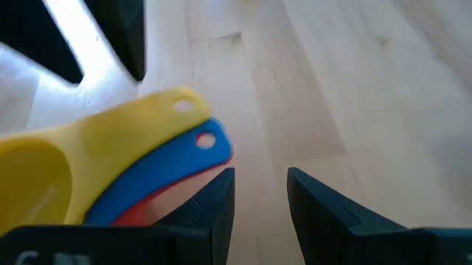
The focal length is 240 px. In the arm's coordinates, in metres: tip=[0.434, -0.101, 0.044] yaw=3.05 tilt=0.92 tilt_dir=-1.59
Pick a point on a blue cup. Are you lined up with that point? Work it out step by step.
Blue cup: pixel (158, 174)
Spot straight below the gripper: (261, 202)
Error right in the picture ≈ -0.044 m
Error up in the picture ≈ -0.002 m
Picture right, in the arm's axes = (cos(yaw), sin(yaw)) = (cos(3.05), sin(3.05)) = (-0.996, 0.091)
Picture up, in the arm's axes = (-sin(yaw), cos(yaw)) = (-0.091, -0.996)
Move = error right × picture right + error up × picture up = -0.044 × (-0.996, 0.091) + (-0.002) × (-0.091, -0.996) = (0.044, -0.002) m
Goal = tip + move = (0.434, -0.101) + (0.044, -0.002) = (0.478, -0.103) m
Distance to move = √(0.044² + (-0.002)²) = 0.044 m
Lined up (within 0.02 m)? 0.044 ≥ 0.02, so no
